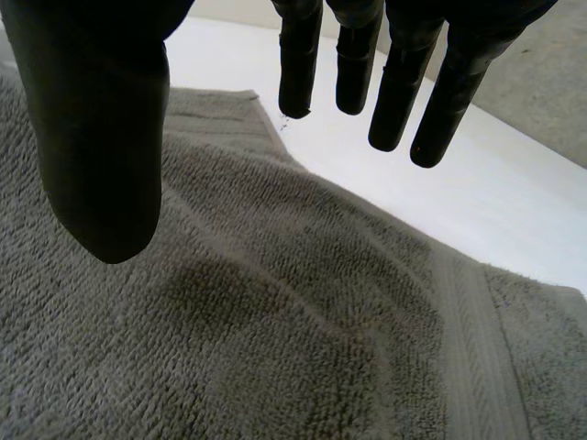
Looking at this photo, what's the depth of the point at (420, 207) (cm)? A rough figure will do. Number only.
33
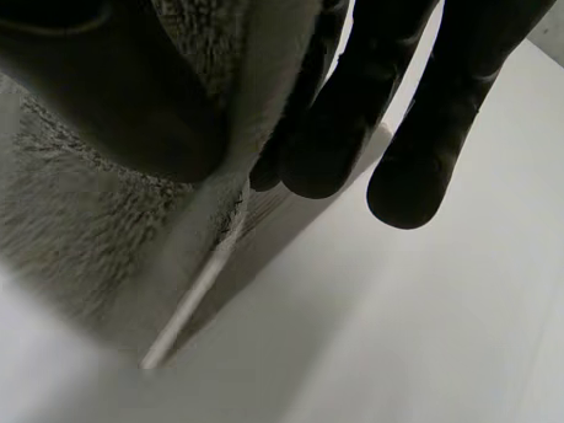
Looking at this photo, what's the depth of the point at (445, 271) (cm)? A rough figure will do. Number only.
30
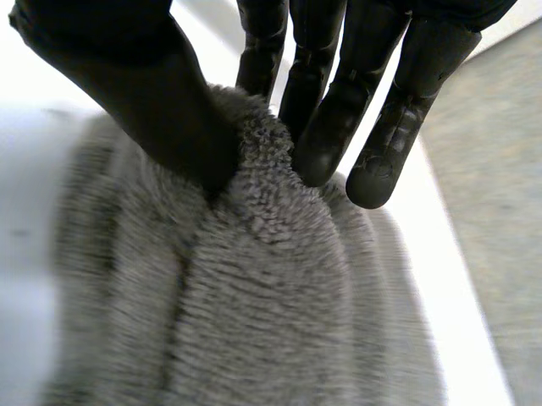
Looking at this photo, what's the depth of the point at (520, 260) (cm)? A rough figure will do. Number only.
57
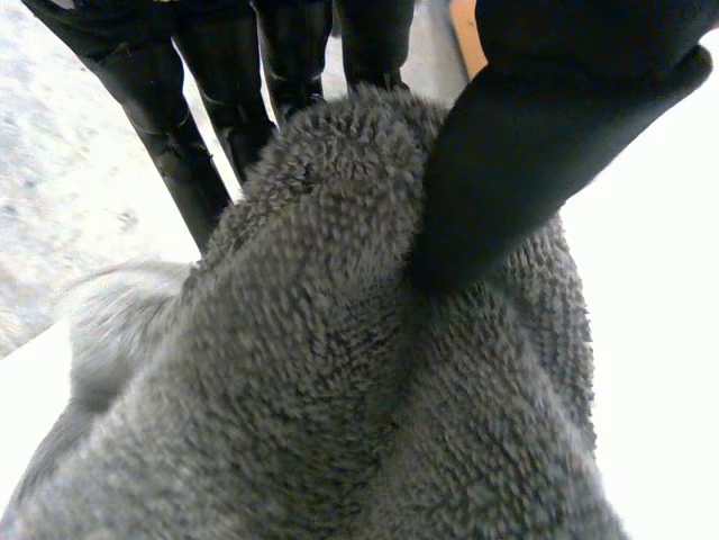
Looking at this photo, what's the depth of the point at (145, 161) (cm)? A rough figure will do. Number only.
66
